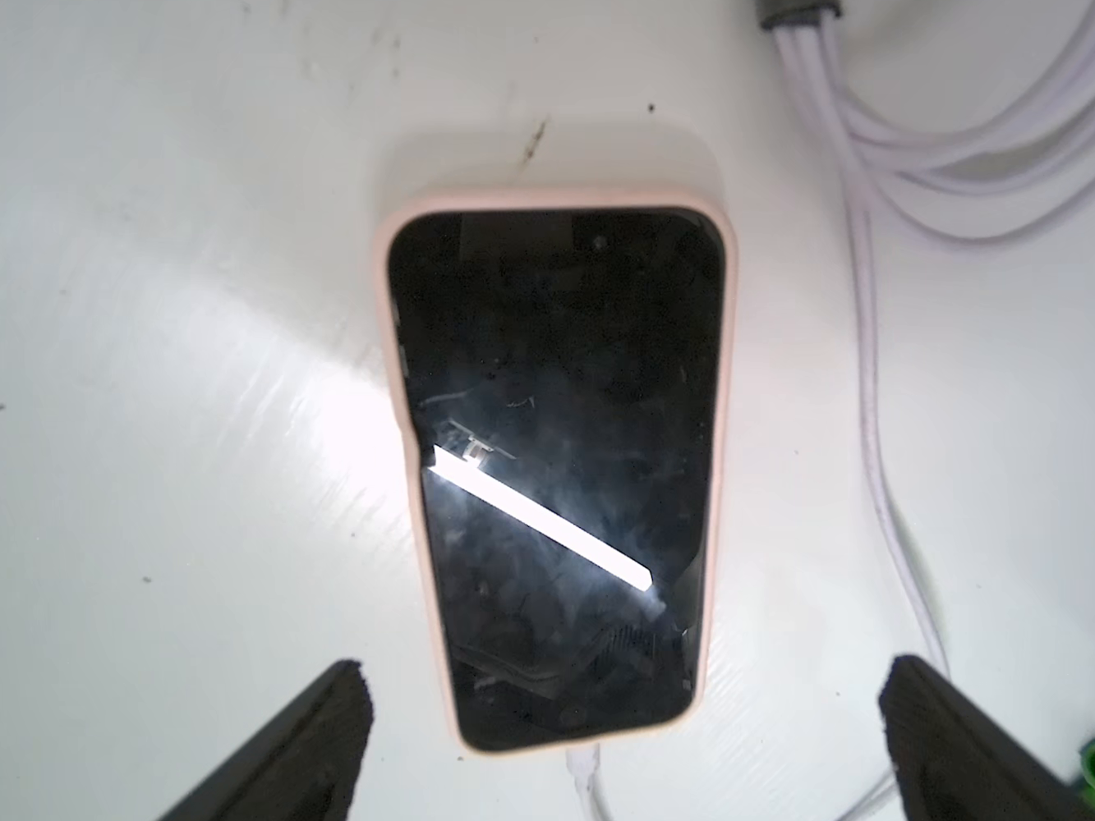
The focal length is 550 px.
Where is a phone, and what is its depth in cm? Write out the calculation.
Location: (557, 477)
Edges: (411, 479), (713, 479)
Span in the image = 713 − 411 = 302 px
True span ≈ 7.3 cm
Depth = focal length × true span ÷ span in the image = 550 × 7.3 ÷ 302 = 13.3 cm
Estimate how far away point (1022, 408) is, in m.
0.162
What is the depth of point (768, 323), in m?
0.137
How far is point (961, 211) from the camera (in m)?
0.135
